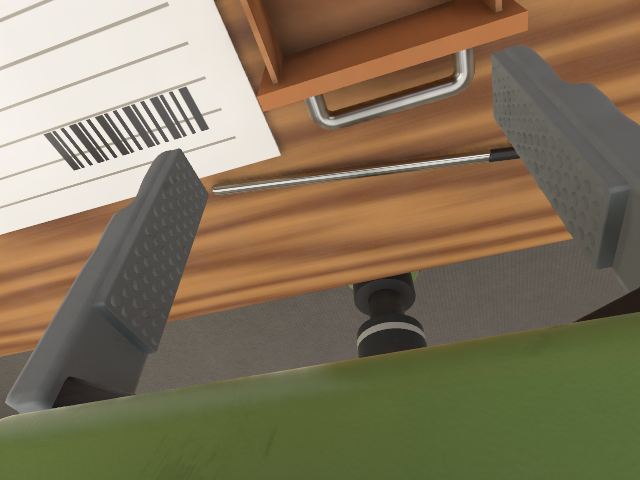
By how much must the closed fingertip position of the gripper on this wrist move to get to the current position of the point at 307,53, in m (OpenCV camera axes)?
(-0.014, -0.114, 0.193)

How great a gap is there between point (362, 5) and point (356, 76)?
0.235ft

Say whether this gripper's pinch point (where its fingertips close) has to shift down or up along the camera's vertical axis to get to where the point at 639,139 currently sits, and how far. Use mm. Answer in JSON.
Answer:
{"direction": "down", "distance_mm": 18}

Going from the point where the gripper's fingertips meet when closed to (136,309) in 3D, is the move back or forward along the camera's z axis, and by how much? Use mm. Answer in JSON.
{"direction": "back", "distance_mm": 37}

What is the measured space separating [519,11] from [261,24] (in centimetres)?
17.2

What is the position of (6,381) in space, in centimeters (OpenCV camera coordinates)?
(-171.2, 77.3, 225.8)

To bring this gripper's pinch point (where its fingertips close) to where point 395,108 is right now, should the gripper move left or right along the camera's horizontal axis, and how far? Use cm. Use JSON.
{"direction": "right", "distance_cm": 5.6}

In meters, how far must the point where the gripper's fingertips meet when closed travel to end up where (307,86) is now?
0.17

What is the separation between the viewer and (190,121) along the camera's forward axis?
1.313 ft

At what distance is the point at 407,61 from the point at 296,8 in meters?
0.10

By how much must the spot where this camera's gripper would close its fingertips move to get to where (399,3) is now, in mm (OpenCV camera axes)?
(57, -145, 175)

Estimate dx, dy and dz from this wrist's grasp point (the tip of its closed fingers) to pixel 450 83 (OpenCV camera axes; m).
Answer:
(0.097, -0.085, 0.179)

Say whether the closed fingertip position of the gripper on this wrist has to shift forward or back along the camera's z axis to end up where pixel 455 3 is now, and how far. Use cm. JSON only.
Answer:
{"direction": "forward", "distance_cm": 17.0}

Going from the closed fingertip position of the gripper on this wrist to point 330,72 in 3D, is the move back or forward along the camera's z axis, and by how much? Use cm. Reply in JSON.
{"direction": "forward", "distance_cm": 14.8}

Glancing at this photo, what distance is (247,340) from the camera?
6.528 ft

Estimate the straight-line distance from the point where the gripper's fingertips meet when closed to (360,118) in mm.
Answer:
208

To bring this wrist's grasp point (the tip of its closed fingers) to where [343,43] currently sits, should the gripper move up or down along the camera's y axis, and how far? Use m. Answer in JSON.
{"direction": "up", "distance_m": 0.118}

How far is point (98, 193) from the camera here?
1.504 ft

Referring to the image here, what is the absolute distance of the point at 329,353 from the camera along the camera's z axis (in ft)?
6.78

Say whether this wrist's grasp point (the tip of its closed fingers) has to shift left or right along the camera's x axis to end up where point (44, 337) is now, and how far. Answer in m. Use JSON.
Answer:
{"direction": "left", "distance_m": 0.065}
